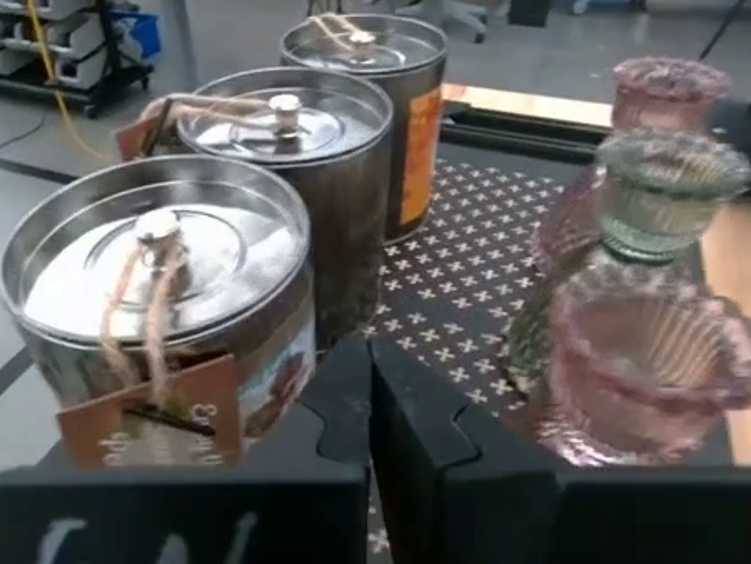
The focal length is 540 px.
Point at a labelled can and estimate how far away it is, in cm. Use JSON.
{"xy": [312, 137], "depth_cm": 18.6}
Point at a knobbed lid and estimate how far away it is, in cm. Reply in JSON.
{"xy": [206, 202], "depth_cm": 15.5}
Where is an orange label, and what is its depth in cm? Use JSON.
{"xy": [424, 107], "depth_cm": 23.4}
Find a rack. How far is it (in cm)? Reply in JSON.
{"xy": [94, 52], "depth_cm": 261.7}
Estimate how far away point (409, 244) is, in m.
0.277
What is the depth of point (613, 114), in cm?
21.8
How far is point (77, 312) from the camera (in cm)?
11.9
